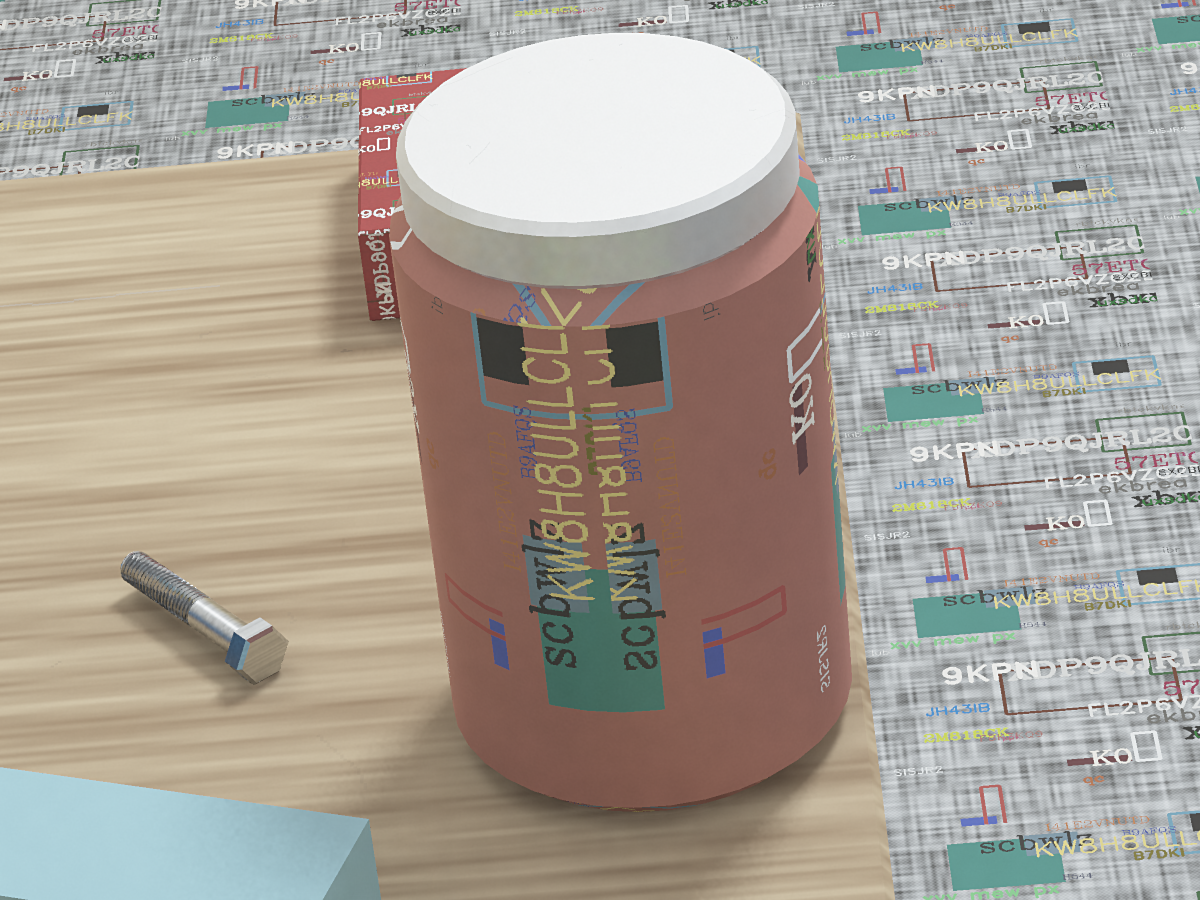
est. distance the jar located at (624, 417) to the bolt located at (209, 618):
6.1 inches
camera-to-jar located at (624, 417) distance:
32.0 inches
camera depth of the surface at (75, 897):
31.6 inches
